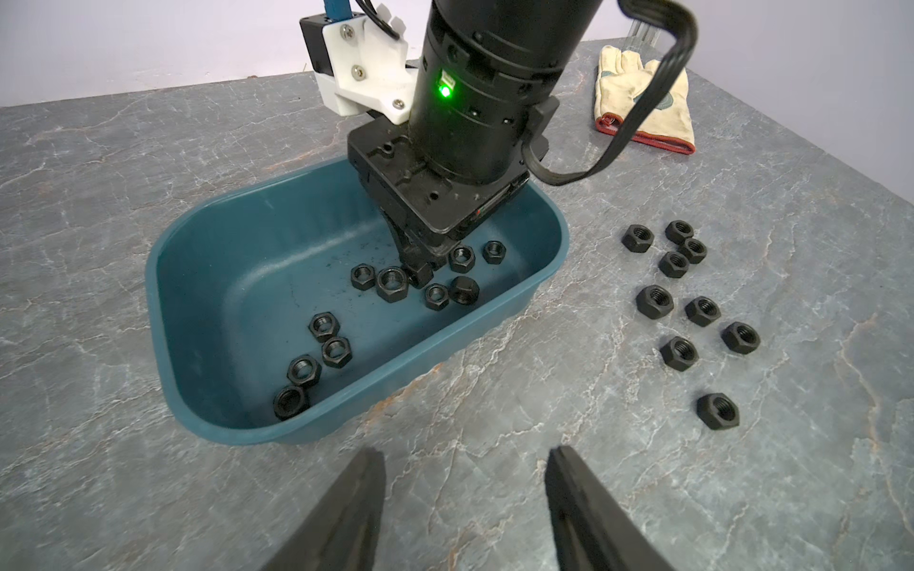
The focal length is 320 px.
Going by the photo, to move the nuts at column 703, row 312 to where the storage box at column 358, row 398 is, would you go right or left?
(A) right
(B) left
Answer: B
hey, quick one: if someone slid the nuts at column 703, row 312 over to the storage box at column 358, row 398, would it be getting closer to the camera or farther from it?
(A) farther
(B) closer
Answer: B
In the image, is the storage box at column 358, row 398 down or up with respect to the nuts at column 703, row 312?
(A) down
(B) up
Answer: A
